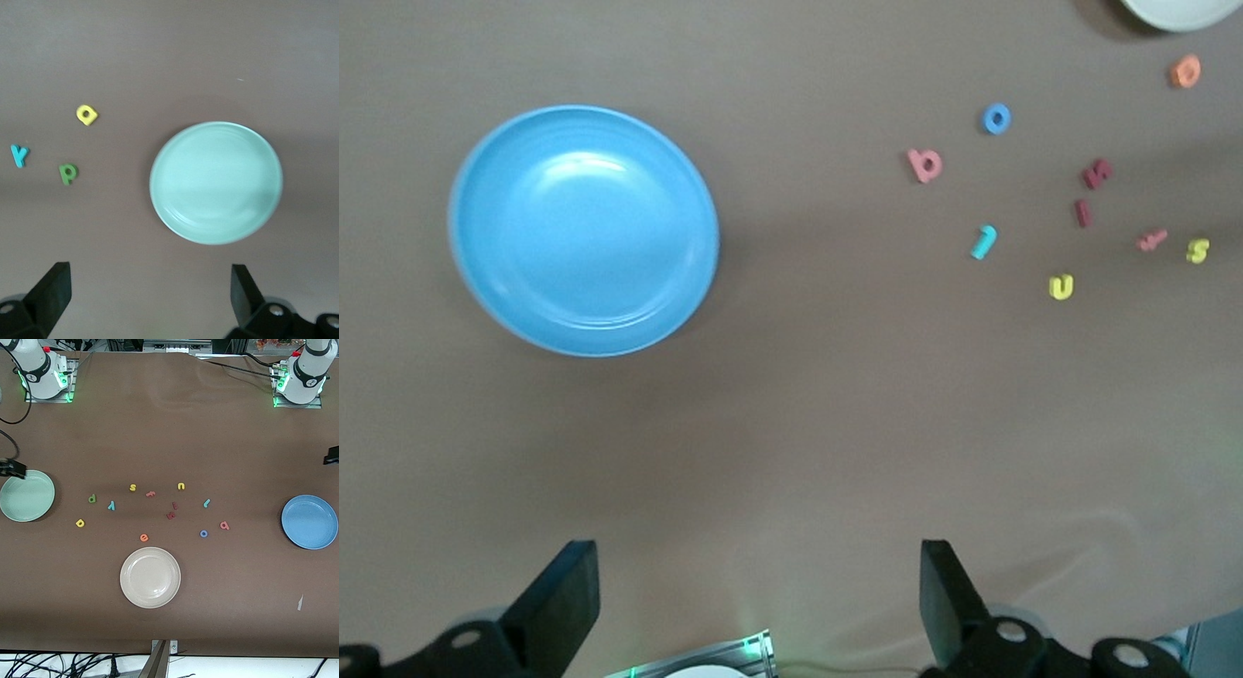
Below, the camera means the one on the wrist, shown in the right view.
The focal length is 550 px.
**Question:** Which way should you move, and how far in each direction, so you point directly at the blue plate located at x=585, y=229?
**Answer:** left: 16.2cm / up: 13.1cm

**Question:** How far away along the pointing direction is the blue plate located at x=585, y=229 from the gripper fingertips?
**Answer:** 29.4cm

